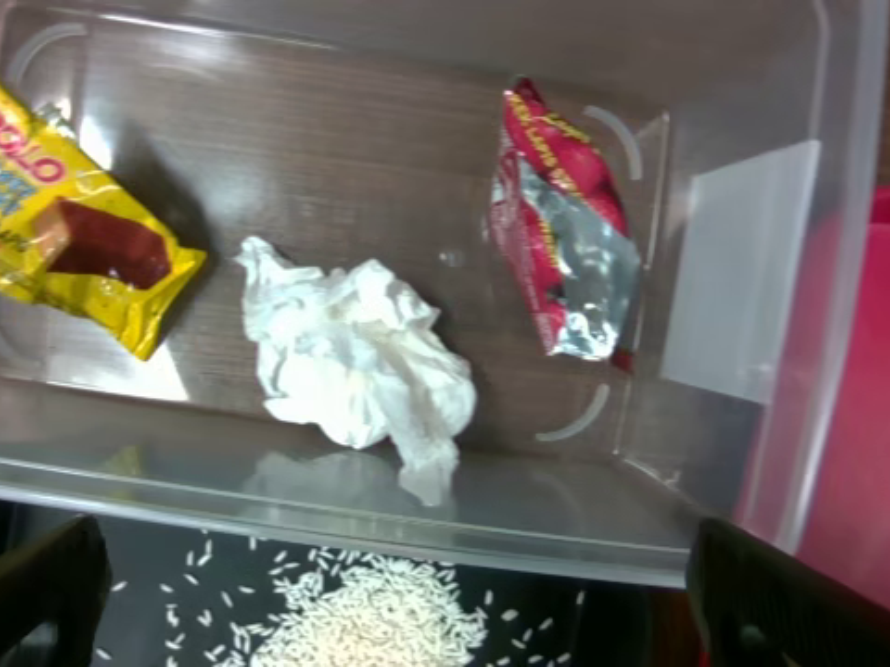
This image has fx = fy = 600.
Left of the end effector or right of it, where's the crinkled yellow snack wrapper located at (54, 238)?
left
Would a 0.09 meters advance of the TCP along its approach vector fall short of the crinkled yellow snack wrapper located at (54, 238)?
Yes.
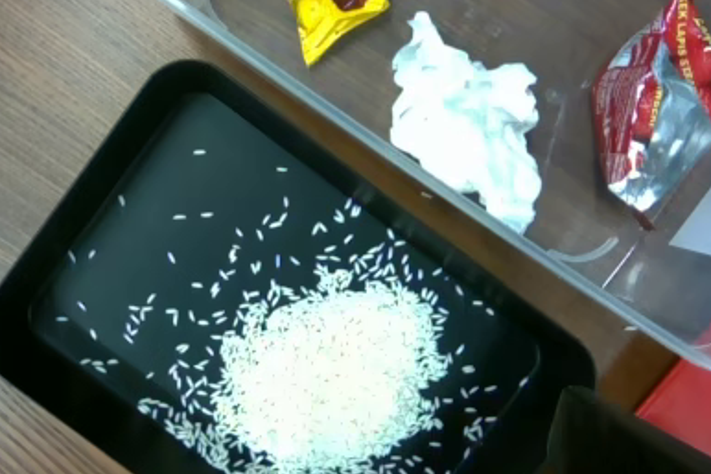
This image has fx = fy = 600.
Left of the end effector or right of it, where's the black tray located at (89, 272)?
left
Would a 0.1 meters advance of the TCP along its approach vector fall short of the black tray located at (89, 272)?
Yes.
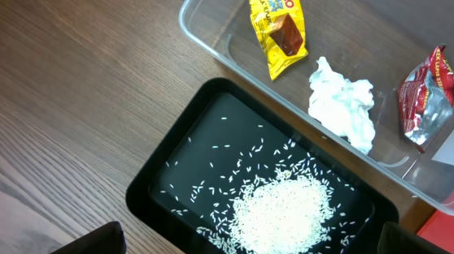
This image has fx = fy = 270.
Left of the end effector or right of it, where's the tissue located at (341, 98)?
right
Would a 0.5 meters advance of the TCP along its approach vector fall short of the yellow wrapper located at (276, 11)?
No.
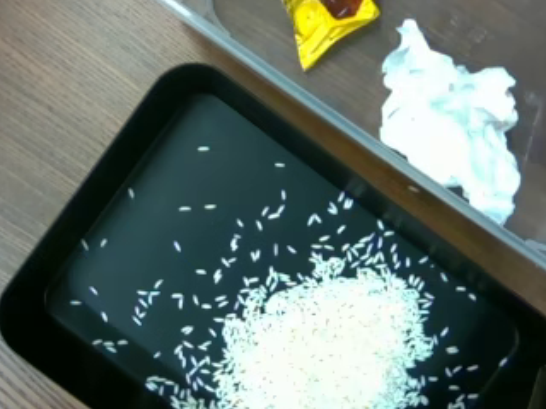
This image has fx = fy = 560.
Left of the end effector or right of it, where's the white tissue located at (449, 106)?
right
Would a 0.5 meters advance of the TCP along its approach vector fall short of the white tissue located at (449, 106)?
No.
